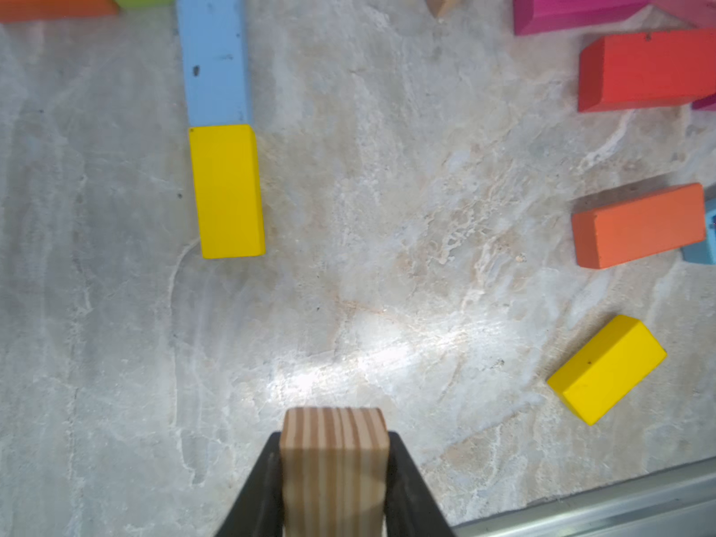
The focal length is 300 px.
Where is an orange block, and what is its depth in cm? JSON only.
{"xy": [623, 232], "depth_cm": 16.0}
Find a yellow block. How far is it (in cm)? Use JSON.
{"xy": [623, 353], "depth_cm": 17.0}
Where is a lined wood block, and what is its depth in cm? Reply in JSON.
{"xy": [333, 446], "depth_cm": 7.7}
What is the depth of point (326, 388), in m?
0.180
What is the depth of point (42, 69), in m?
0.154
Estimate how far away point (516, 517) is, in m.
0.195
